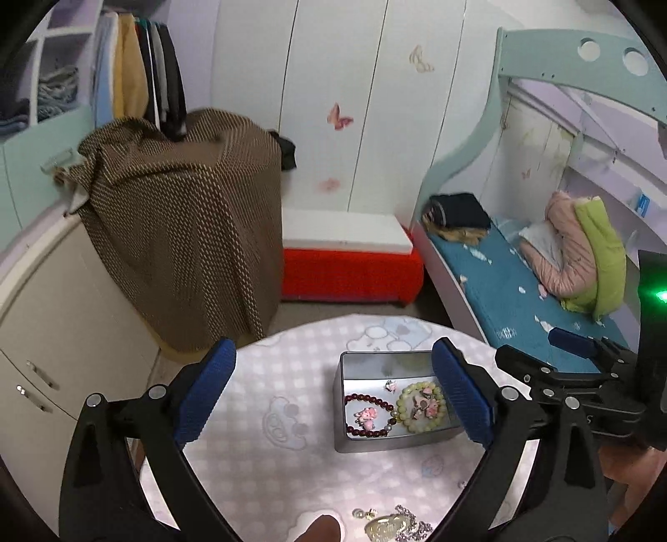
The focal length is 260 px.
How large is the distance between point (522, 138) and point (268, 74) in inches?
56.30

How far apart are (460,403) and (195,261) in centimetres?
59.8

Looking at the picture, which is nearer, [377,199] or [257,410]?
[257,410]

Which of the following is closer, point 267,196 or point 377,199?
point 267,196

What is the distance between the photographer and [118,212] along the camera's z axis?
1.520 ft

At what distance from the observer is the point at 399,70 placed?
35.30 inches

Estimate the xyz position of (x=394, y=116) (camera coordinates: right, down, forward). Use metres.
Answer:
(0.289, -0.729, 1.046)

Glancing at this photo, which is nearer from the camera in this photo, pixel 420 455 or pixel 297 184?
pixel 420 455

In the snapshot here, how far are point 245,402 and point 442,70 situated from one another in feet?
4.674

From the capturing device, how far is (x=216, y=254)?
54.0cm

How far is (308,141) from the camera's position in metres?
1.108

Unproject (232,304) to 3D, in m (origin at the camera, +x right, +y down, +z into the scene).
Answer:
(-0.265, 0.094, 0.629)

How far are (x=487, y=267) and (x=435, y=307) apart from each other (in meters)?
0.446

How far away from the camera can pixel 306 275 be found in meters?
1.148

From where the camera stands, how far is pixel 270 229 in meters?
0.843

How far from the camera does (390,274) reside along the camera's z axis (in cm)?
119.5

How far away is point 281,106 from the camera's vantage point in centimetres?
98.3

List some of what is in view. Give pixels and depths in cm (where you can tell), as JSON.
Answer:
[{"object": "pale green bead bracelet", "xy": [400, 411]}, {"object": "pink checked cloth", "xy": [271, 375], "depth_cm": 28.4}, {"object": "pendant", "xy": [396, 521]}, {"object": "grey metal tin", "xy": [375, 444], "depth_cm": 19.4}, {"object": "dark red bead bracelet", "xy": [375, 400]}]
